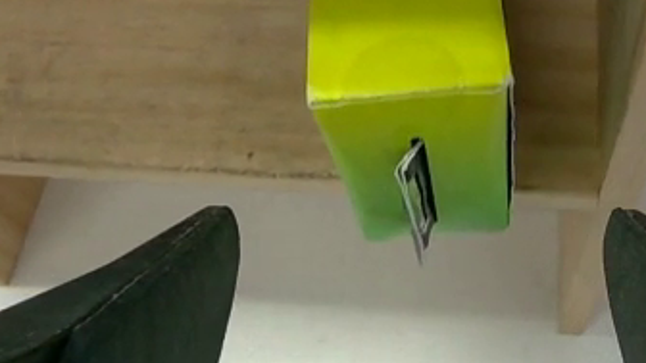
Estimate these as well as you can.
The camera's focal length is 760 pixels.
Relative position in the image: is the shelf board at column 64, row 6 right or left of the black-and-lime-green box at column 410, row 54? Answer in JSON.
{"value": "left"}
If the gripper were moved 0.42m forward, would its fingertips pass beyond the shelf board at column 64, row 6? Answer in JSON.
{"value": true}
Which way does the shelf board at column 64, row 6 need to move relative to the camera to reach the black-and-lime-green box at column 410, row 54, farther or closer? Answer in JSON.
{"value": "closer"}
